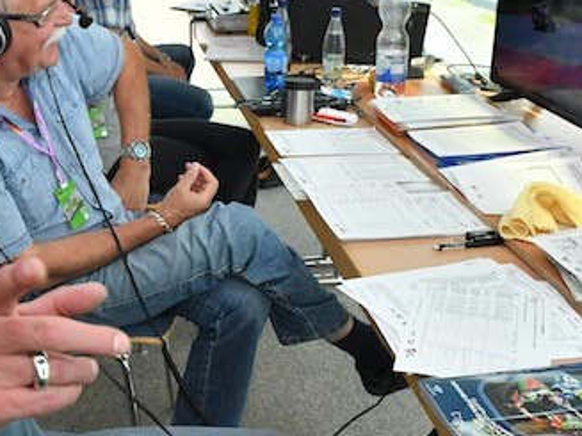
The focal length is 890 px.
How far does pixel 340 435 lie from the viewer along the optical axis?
2282mm

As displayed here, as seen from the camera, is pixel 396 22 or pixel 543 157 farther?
pixel 396 22

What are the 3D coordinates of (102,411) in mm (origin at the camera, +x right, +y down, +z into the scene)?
(-506, 519, 2339)

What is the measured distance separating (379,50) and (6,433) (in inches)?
74.2

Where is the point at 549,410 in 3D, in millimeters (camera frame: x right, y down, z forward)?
(299, 224, 1054)

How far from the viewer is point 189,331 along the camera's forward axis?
9.16ft

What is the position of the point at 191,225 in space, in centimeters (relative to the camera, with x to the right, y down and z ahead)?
(-21, 2, 189)

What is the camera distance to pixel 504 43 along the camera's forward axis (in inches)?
93.1

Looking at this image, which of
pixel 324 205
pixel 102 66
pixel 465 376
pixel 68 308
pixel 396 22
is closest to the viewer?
pixel 68 308

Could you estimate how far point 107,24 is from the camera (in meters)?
3.38

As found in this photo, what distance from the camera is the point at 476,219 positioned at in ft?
5.49

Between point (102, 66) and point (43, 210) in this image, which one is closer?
point (43, 210)

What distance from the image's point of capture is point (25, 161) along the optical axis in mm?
1755

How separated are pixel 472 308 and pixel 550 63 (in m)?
1.06

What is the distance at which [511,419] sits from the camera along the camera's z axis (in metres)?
1.04

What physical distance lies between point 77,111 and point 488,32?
4.40ft

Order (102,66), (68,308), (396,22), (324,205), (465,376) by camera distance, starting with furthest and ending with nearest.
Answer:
(396,22) → (102,66) → (324,205) → (465,376) → (68,308)

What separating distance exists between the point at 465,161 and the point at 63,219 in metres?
0.88

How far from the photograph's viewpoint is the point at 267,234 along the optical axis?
74.7 inches

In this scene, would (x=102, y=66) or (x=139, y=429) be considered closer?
(x=139, y=429)

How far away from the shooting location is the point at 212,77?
17.5ft

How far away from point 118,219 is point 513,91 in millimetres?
1079

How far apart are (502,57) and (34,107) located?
4.04 ft
